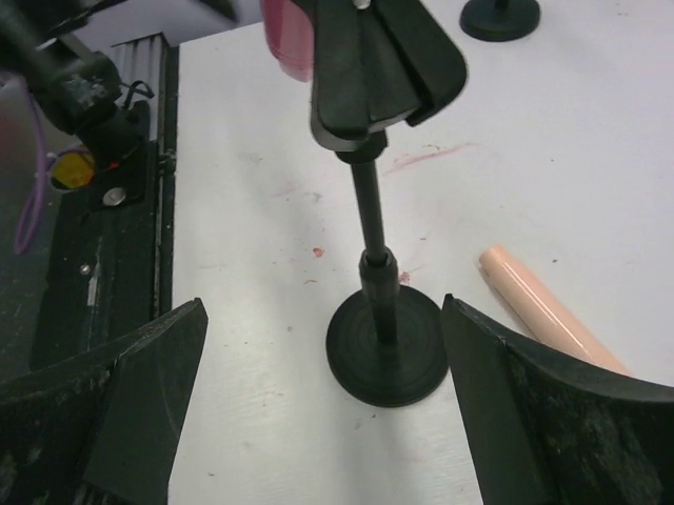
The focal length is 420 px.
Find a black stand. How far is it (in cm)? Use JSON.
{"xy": [488, 20], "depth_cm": 57.6}
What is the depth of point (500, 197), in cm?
43.2
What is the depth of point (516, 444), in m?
0.088
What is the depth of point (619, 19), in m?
0.557
